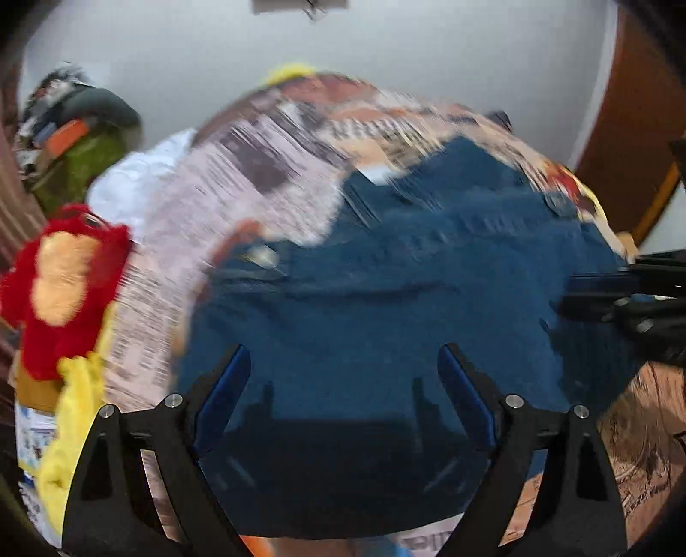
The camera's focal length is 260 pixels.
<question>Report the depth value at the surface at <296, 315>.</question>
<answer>about 0.192 metres</answer>
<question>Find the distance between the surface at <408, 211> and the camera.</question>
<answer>about 0.222 metres</answer>
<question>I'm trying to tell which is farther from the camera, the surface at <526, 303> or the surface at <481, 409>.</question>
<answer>the surface at <526, 303></answer>
